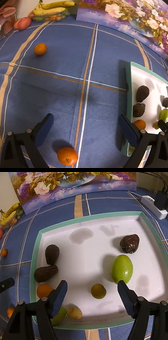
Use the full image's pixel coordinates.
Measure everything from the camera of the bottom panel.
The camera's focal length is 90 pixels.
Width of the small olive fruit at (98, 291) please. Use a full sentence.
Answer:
Measured across, the small olive fruit at (98, 291) comes to 0.024 m.
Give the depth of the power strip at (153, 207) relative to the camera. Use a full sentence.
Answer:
In camera coordinates, the power strip at (153, 207) has a depth of 0.205 m.
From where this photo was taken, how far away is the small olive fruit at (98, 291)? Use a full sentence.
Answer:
In camera coordinates, the small olive fruit at (98, 291) has a depth of 0.131 m.
